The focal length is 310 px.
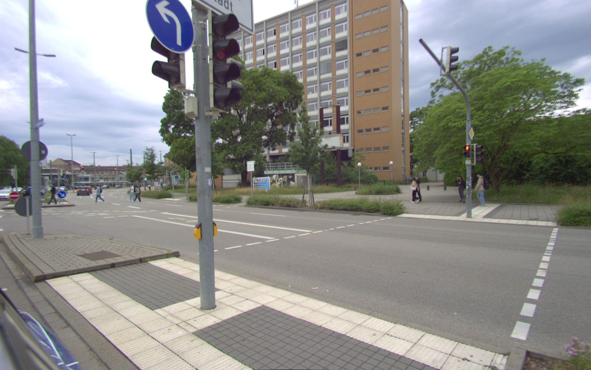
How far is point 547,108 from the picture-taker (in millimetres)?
15154

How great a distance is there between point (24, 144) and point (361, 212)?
14332 millimetres

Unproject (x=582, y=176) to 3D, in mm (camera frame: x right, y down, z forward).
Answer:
(20918, -542, 22005)

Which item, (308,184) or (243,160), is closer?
(308,184)

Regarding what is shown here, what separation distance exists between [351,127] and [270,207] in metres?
42.9

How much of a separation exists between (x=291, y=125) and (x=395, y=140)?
24.4 meters

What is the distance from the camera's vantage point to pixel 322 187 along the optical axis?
36.7 meters

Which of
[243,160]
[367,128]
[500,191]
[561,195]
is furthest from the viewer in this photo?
[367,128]

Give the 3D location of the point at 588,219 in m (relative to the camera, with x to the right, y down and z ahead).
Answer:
(10.26, 1.18, 10.61)

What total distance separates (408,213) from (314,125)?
7410 mm

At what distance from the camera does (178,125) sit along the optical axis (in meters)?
43.8

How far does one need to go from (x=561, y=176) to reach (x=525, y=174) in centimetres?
336

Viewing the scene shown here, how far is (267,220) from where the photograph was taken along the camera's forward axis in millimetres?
14467

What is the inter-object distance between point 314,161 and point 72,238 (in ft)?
41.9

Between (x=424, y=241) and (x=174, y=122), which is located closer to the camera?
(x=424, y=241)

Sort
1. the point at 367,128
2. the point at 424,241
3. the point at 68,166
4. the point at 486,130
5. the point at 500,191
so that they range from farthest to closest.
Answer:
the point at 68,166 → the point at 367,128 → the point at 500,191 → the point at 486,130 → the point at 424,241

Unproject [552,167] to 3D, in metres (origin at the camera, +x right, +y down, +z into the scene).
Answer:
(19.79, -1.19, 23.28)

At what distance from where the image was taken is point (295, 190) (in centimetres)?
3482

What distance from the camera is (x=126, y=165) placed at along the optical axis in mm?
71633

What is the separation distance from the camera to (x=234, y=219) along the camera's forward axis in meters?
15.6

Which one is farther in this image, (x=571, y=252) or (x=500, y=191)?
(x=500, y=191)

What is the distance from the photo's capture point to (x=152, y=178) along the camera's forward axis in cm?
4268

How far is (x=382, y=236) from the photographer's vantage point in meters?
9.53
